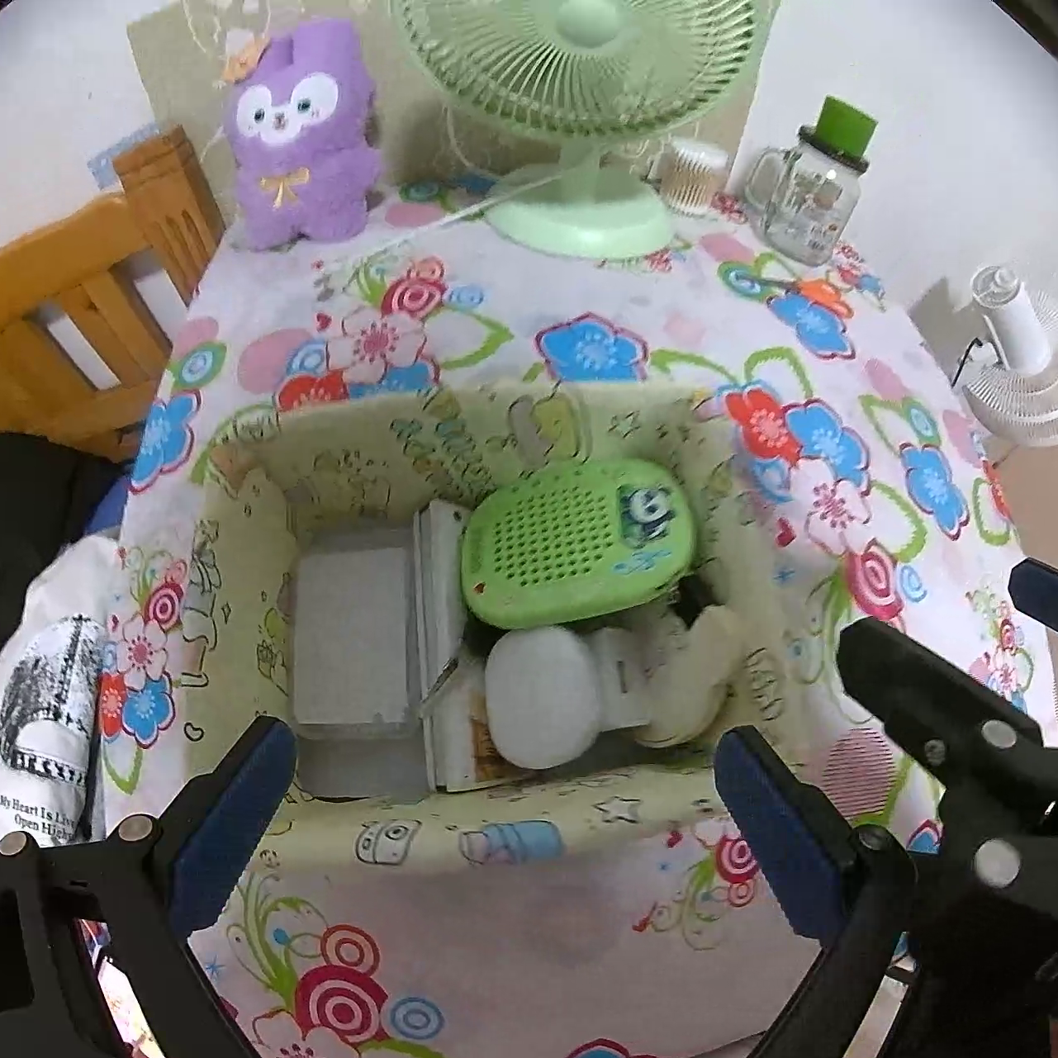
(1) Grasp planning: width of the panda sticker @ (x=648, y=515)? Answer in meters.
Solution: 0.020 m
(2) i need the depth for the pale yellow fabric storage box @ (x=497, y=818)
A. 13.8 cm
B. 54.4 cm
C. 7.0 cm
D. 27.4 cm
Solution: A.
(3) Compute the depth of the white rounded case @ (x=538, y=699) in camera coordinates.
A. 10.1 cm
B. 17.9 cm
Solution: B.
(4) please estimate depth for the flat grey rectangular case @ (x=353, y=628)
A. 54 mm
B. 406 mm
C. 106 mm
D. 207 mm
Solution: D.
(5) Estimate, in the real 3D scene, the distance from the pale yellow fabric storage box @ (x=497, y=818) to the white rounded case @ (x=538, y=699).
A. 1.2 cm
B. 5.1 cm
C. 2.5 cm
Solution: B.
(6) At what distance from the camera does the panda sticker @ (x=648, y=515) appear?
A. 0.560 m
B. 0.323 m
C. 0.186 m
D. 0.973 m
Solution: C.
